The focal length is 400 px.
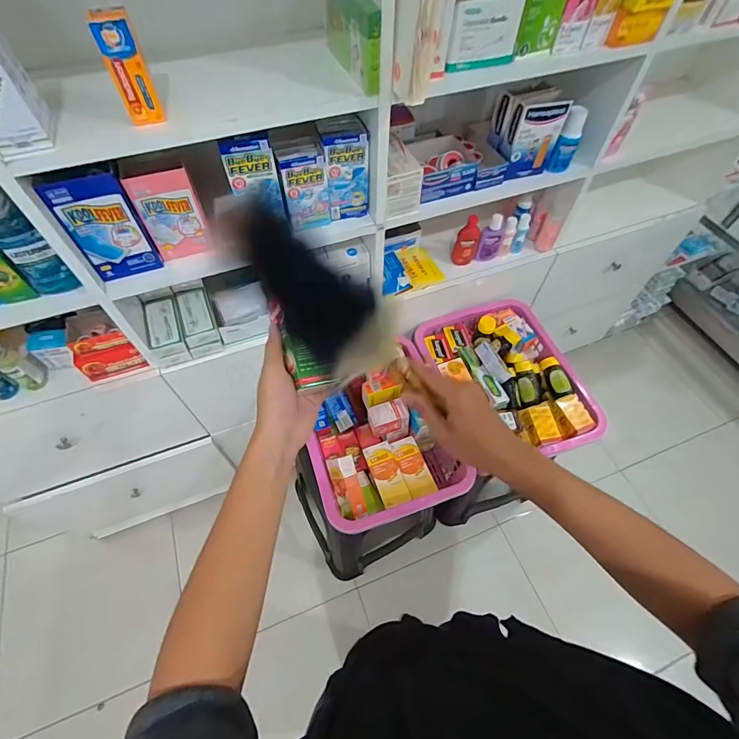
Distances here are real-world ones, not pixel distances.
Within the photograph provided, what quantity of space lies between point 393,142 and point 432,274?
31.2 cm

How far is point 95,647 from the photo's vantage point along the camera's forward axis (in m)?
1.199

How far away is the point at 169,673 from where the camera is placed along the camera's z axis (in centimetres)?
28.4

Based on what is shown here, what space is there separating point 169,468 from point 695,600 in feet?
4.609

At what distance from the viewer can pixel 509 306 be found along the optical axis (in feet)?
3.386

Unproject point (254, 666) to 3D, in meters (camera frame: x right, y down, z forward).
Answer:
(-0.305, 0.787, 1.061)

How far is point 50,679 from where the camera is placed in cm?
113.9

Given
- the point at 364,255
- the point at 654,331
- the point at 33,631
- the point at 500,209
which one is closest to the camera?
the point at 364,255

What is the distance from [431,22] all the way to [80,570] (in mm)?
1596

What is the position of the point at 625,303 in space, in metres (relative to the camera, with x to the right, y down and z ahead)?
(0.948, -0.245, 1.485)

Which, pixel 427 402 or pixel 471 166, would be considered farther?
pixel 471 166

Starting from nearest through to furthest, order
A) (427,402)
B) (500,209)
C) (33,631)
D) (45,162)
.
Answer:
(427,402) → (45,162) → (500,209) → (33,631)

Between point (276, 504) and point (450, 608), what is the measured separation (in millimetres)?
1099

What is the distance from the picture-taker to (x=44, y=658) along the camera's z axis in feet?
3.762

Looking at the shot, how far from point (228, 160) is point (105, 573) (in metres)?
1.316

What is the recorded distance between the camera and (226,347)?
84.1 centimetres

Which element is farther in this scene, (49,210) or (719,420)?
(719,420)

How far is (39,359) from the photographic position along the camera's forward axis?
30.52 inches

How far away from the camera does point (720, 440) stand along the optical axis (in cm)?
151.3

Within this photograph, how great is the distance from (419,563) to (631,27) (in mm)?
1318

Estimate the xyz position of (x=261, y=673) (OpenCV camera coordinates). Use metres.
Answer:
(-0.286, 0.802, 1.057)

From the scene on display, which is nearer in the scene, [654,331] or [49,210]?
[49,210]

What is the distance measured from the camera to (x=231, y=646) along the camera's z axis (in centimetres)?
29.9
